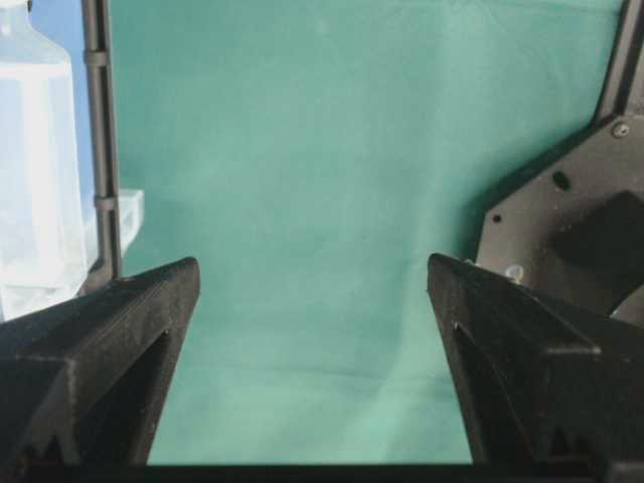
- Which sits further from the lens, the spot at (476, 358) or the spot at (608, 190)?
- The spot at (608, 190) is further.
- Q: distance between the spot at (535, 32) and the spot at (541, 413) (centimetres)?
- Roughly 29.9 centimeters in a straight line.
- how much deeper in the frame is the spot at (535, 32) than the spot at (148, 423)
Use centimetres.
- About 22.1 centimeters further away.
- Checking: how far is the spot at (361, 358) from my camera right now (centimetres)?
- That's 43.4 centimeters.
- Determine whether the spot at (541, 413) or the spot at (161, 146) is closer to the camera.
- The spot at (541, 413) is nearer.
